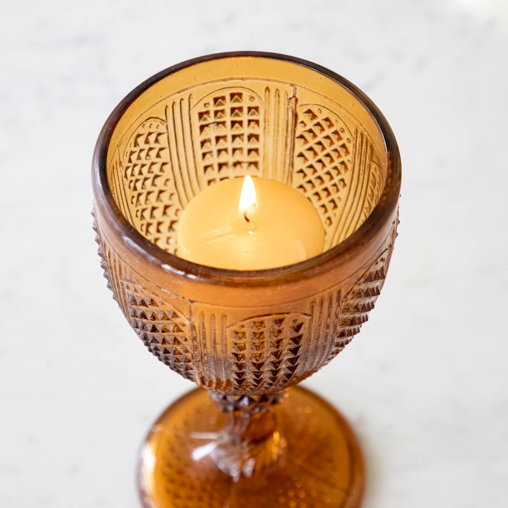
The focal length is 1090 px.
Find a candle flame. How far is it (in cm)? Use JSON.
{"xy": [247, 196], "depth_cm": 33.4}
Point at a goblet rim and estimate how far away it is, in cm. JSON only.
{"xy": [229, 274], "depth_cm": 27.8}
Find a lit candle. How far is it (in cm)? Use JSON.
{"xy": [249, 226], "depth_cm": 33.6}
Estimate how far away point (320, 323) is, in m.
0.30
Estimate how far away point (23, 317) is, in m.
0.44
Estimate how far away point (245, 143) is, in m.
0.36
